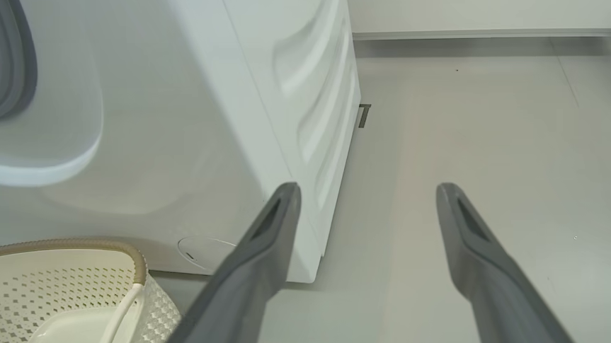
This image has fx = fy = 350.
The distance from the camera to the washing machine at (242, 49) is 29.9 cm.
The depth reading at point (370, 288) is 48.7 cm.
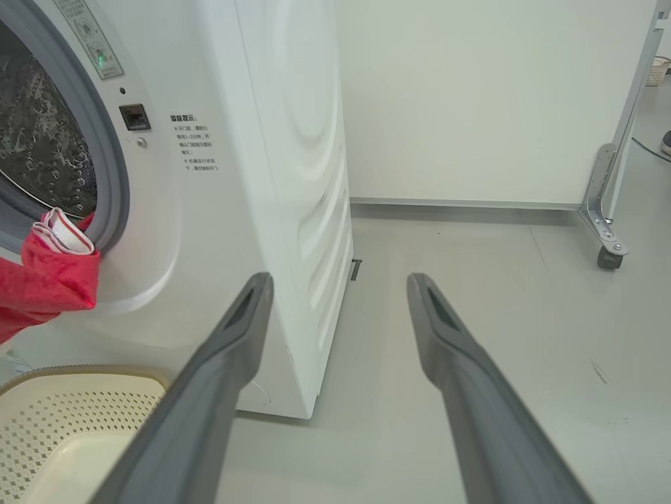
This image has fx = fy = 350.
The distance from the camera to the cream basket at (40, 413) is 49.0 cm.
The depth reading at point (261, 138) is 32.2 cm.
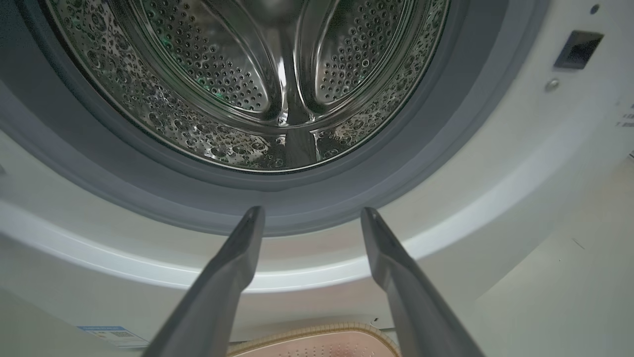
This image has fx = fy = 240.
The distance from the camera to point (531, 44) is 13.4 cm.
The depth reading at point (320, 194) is 21.8 cm.
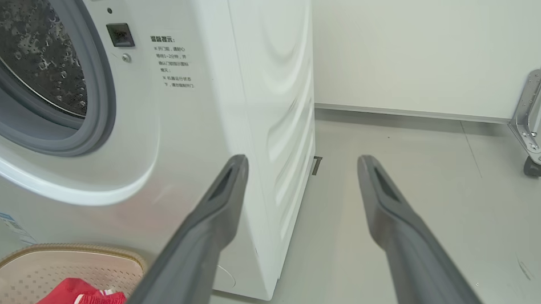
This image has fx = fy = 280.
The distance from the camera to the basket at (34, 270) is 50.4 cm.
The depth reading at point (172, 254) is 6.9 cm.
